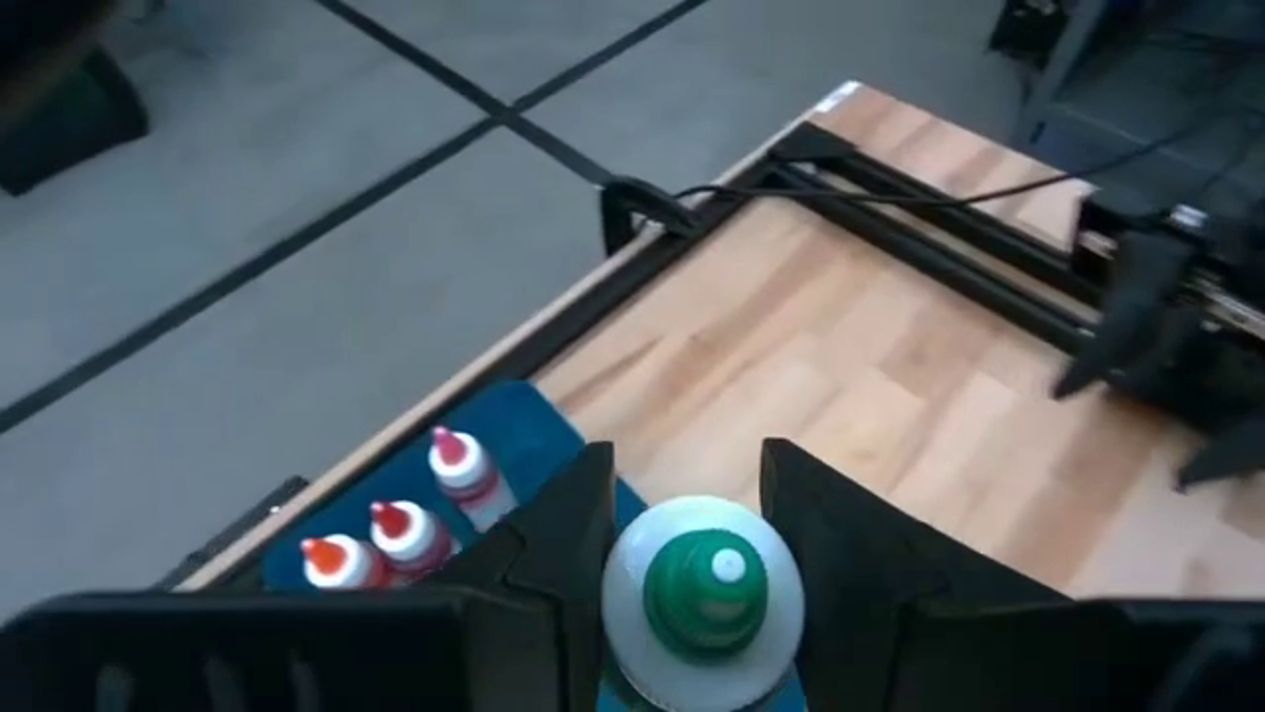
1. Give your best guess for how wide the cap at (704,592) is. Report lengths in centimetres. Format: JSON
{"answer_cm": 1.5}
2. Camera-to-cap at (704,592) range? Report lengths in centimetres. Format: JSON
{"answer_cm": 7.5}
